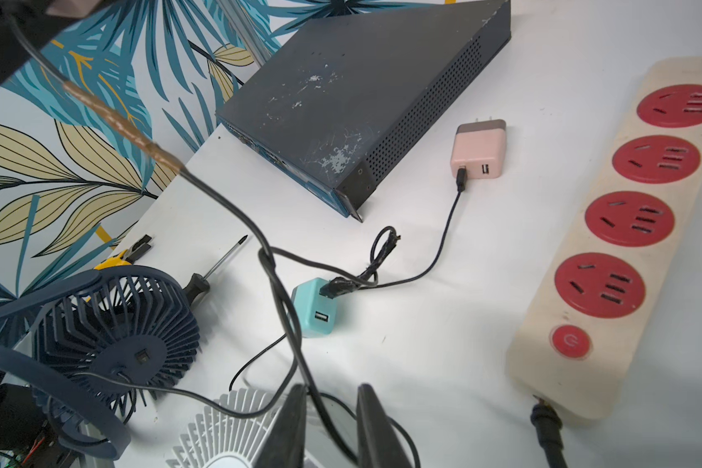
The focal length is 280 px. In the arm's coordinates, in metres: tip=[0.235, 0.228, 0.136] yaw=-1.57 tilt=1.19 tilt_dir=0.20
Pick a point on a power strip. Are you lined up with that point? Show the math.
Power strip: pixel (628, 235)
Going straight down, the gripper lands at: (416, 439)
Gap right in the image ≈ 0.144 m
Gap up in the image ≈ 0.084 m
Image right, in the arm's axes = (cos(yaw), sin(yaw)) = (cos(-1.57), sin(-1.57)) = (0.001, -1.000)
Image up, in the arm's axes = (-sin(yaw), cos(yaw)) = (1.000, 0.001)
Move = gap right × image right + gap up × image up = 0.144 × (0.001, -1.000) + 0.084 × (1.000, 0.001) = (0.084, -0.144) m
Target = tip + move = (0.235, 0.228) + (0.084, -0.144) = (0.319, 0.084) m
Length of the move = √(0.084² + (-0.144)²) = 0.167 m
Lined up (within 0.02 m)? 0.167 ≥ 0.02, so no
